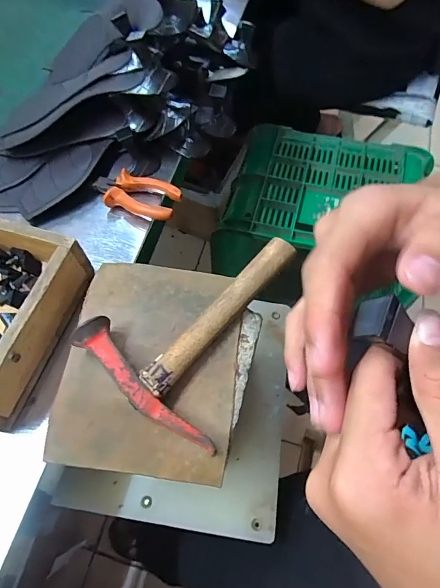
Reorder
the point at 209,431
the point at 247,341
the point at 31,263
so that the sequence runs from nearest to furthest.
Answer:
the point at 209,431, the point at 247,341, the point at 31,263

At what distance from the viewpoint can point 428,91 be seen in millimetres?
785

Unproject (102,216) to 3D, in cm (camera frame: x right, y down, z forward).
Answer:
(-14.0, -9.2, 45.0)

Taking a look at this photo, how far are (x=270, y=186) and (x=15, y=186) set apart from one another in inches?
18.03

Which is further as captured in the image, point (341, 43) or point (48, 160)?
point (341, 43)

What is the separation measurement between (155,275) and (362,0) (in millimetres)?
574

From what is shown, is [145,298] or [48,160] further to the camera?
[48,160]

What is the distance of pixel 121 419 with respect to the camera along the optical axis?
1.034 ft

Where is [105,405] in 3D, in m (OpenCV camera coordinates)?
(-0.097, 0.094, 0.318)

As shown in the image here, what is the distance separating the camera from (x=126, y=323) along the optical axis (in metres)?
0.35

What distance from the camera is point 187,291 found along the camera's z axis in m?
0.36

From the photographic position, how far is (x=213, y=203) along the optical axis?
1.15 meters

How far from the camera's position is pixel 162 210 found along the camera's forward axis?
1.414 feet

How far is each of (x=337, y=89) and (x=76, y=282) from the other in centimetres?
75.6

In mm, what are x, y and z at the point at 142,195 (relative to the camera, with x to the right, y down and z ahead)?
(-96, -122, 466)

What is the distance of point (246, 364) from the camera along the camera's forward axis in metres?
0.34

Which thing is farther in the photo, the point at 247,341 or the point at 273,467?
the point at 273,467

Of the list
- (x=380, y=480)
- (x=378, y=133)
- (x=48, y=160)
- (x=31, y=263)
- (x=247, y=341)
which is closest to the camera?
(x=380, y=480)

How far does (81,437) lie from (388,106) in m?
0.85

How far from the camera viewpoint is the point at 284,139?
810 millimetres

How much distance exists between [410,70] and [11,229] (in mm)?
790

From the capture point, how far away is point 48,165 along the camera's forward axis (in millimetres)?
470

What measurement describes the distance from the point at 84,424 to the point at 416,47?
2.675 ft
